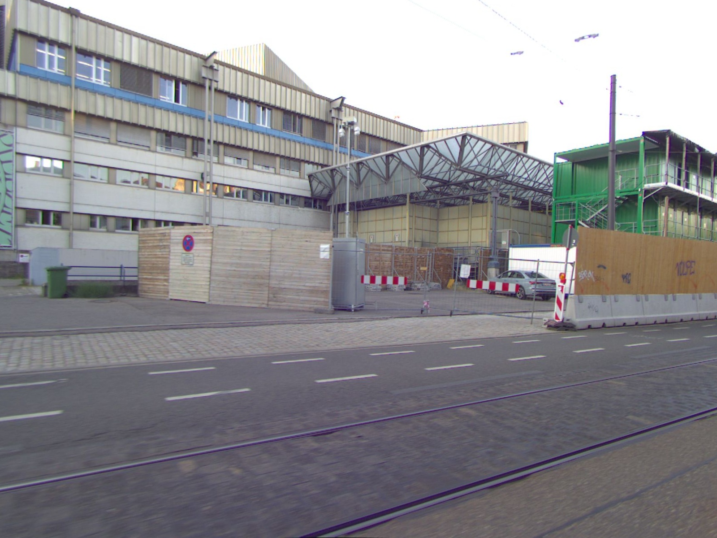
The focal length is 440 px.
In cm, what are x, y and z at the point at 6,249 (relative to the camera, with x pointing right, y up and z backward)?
(-1999, 104, -2408)

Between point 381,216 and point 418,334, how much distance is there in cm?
2565

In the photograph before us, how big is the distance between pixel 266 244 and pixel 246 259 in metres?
0.84

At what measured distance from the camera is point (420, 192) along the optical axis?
1288 inches

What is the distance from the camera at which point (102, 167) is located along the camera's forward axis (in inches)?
1103

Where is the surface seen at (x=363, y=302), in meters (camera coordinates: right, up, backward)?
(0.15, -1.23, -16.60)

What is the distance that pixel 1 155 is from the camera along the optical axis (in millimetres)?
23808

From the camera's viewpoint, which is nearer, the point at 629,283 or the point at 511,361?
the point at 511,361

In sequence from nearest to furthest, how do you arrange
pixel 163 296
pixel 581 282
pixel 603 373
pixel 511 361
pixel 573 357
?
1. pixel 603 373
2. pixel 511 361
3. pixel 573 357
4. pixel 581 282
5. pixel 163 296

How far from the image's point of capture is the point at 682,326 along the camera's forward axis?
48.0 ft

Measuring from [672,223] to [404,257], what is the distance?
16471 millimetres

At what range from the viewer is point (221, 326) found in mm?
10337

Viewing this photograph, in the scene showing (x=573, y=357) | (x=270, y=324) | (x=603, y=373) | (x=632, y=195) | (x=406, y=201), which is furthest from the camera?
(x=406, y=201)

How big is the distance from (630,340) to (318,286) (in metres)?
8.45

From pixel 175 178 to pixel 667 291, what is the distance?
1192 inches

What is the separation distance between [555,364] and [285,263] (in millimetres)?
8791

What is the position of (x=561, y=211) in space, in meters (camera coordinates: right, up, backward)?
(13.54, 3.70, -30.23)

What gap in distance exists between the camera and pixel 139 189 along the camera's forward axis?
94.7 ft

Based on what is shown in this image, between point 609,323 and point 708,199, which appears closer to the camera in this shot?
point 609,323

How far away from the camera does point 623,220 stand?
25126mm

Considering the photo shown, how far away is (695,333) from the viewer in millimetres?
12594

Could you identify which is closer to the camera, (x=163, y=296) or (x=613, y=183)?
(x=163, y=296)

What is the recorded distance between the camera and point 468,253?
28715 mm
